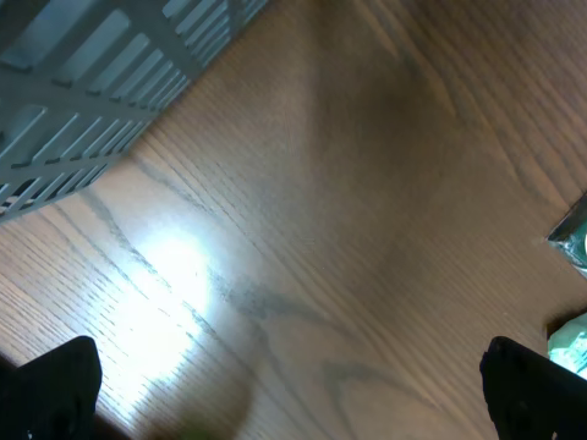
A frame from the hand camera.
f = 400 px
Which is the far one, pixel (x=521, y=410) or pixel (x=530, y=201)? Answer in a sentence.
Pixel (x=530, y=201) is farther.
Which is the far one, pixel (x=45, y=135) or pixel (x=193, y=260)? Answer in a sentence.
Pixel (x=193, y=260) is farther.
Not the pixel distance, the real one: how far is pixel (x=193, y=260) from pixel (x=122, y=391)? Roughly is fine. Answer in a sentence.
They're about 13 cm apart.
